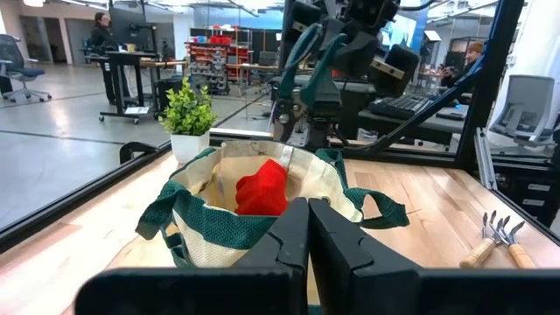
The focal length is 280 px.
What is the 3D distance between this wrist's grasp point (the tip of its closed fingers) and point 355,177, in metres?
0.529

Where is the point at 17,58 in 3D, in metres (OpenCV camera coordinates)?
(-4.219, -1.631, 4.483)

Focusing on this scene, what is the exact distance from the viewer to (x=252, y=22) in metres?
4.485

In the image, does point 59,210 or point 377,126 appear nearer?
point 59,210

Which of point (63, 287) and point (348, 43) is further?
point (348, 43)

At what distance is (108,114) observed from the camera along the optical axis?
12.775ft

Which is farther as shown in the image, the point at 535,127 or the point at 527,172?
the point at 535,127

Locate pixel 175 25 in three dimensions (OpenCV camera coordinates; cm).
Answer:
(-172.8, -217.5, 454.8)

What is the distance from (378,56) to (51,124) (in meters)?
4.460

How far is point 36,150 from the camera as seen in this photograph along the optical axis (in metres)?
2.807

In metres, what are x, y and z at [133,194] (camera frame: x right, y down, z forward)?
(-0.257, 0.059, 0.486)

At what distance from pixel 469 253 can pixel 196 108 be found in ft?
1.755

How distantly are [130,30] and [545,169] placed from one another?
13.883ft

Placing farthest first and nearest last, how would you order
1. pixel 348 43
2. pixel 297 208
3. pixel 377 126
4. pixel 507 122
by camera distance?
pixel 507 122, pixel 377 126, pixel 348 43, pixel 297 208

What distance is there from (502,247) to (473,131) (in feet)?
1.127

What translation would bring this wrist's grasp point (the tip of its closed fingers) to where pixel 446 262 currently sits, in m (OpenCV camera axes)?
(0.206, 0.114, 0.259)

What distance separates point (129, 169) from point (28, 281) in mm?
287

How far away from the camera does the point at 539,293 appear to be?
0.036 meters

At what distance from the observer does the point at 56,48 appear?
4888 millimetres

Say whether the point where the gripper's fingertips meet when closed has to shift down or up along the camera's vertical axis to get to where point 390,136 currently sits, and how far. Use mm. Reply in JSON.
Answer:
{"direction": "up", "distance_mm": 81}

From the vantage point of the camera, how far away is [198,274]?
0.035 m

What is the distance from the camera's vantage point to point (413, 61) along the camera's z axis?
36.9 cm

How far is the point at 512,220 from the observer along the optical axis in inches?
18.84

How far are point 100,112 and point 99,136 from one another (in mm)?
910

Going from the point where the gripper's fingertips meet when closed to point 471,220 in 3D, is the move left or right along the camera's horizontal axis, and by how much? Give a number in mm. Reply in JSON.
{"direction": "right", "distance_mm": 305}

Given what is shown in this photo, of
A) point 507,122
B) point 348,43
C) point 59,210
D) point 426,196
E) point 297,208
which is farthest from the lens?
point 507,122

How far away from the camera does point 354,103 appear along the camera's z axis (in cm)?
99.9
